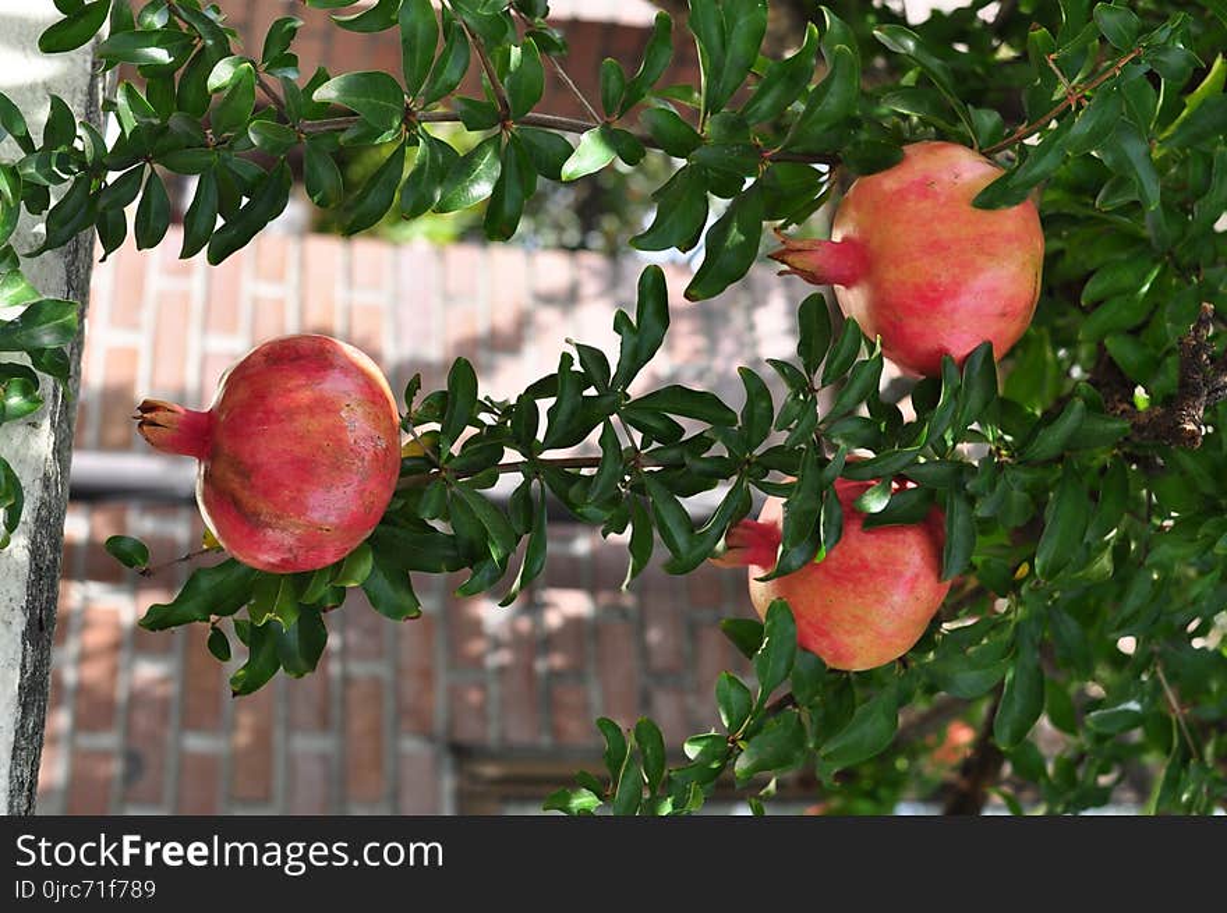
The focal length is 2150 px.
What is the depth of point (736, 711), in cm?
95.4
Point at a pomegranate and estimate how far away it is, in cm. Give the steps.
Location: (927, 259)
Opposite edges: (785, 240), (1039, 285)
Size in the image = sqrt((1039 - 785)^2 + (285 - 240)^2) = 258 px
Actual size ≈ 11.1 cm
Depth = focal length * actual size / size in the image = 2150 * 11.1 / 258 = 92.5 cm
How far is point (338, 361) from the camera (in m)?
0.906
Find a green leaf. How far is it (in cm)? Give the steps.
Location: (642, 326)
Opposite edges: (622, 389), (660, 268)
Size in the image = sqrt((660 - 622)^2 + (389 - 268)^2) = 127 px
Actual size ≈ 5.6 cm
Depth = focal length * actual size / size in the image = 2150 * 5.6 / 127 = 94.8 cm
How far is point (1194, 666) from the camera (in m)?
1.166
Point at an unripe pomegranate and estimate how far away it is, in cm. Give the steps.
Location: (289, 450)
Opposite edges: (197, 487), (395, 411)
Size in the image = sqrt((395 - 197)^2 + (487 - 411)^2) = 212 px
Actual size ≈ 8.8 cm
Depth = focal length * actual size / size in the image = 2150 * 8.8 / 212 = 89.2 cm
